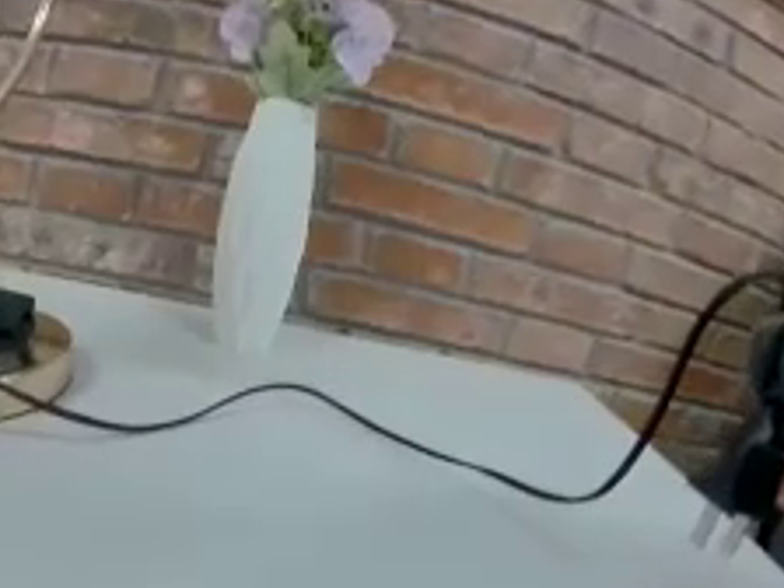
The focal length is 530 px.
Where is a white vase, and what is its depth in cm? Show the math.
Location: (274, 173)
Edge pixels: (223, 220), (306, 234)
Size in pixels = sqrt((306 - 223)^2 + (234 - 220)^2) = 84 px
Physical size ≈ 6.8 cm
Distance from the camera = focal length * physical size / size in pixels = 530 * 6.8 / 84 = 42.9 cm
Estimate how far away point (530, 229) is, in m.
0.57
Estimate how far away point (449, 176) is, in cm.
54.5
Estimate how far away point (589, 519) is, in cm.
32.4
